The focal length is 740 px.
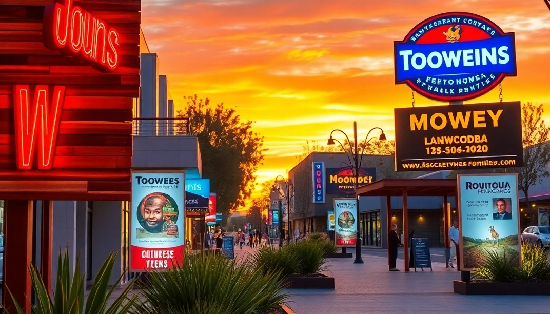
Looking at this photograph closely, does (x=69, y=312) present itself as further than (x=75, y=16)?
No

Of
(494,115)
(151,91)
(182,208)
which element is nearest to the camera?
(182,208)

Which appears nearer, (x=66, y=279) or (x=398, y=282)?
(x=66, y=279)

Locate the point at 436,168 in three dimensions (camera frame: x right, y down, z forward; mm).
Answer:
(4753, 338, 21725)

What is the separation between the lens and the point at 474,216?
65.1 ft

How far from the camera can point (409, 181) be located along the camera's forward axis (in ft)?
91.9

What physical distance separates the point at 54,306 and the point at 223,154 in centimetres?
5330

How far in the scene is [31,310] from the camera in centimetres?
713

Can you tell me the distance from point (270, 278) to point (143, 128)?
23682 mm

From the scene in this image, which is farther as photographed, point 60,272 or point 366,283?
point 366,283

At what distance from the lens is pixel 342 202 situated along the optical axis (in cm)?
4251

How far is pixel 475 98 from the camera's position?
22650mm

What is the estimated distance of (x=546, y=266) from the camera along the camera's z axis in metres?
18.7

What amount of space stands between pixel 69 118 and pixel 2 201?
9.45 metres

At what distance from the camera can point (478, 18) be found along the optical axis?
21823 millimetres

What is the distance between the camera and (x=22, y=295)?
7525mm

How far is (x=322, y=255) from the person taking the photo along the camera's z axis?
2129 cm

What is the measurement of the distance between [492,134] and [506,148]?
0.55 meters

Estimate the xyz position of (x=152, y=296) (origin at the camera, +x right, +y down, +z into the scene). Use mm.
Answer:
(-1481, 1684, 8898)

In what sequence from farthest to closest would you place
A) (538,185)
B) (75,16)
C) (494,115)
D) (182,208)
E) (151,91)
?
(538,185)
(151,91)
(494,115)
(182,208)
(75,16)

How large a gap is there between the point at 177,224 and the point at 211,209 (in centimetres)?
3580

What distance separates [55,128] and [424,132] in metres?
15.5

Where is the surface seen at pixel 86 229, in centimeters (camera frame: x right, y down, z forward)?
(-563, 217, 2202)
